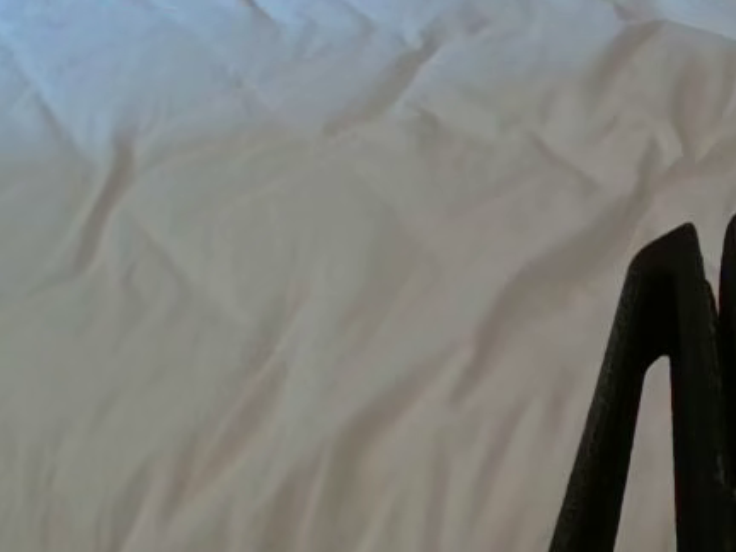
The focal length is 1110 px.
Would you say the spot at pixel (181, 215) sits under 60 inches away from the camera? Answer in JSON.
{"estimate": true}

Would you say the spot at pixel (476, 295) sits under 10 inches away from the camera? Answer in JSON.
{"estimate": false}

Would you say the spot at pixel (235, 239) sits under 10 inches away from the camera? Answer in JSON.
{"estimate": false}

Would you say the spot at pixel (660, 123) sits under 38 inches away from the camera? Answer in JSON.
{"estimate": true}

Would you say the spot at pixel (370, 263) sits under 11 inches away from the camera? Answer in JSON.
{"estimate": false}

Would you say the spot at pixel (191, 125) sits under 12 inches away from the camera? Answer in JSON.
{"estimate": false}

